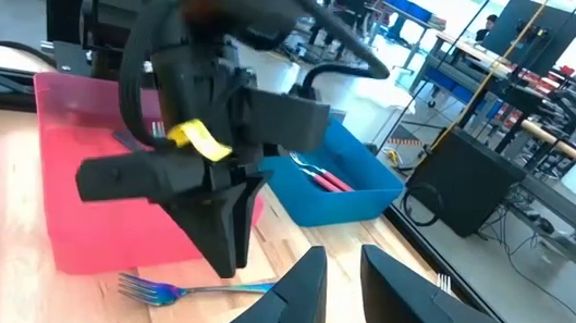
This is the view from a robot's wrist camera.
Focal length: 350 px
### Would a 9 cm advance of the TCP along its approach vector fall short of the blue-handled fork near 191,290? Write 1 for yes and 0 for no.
1

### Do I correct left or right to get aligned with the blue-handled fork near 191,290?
Left.

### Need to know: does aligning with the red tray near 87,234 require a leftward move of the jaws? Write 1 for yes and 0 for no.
1

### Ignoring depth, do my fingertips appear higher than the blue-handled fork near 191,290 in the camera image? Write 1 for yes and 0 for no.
1.

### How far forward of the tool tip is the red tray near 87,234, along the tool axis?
0.147 m.

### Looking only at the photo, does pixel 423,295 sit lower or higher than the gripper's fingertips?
Lower.

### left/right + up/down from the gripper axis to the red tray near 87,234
Left by 0.185 m, down by 0.066 m.

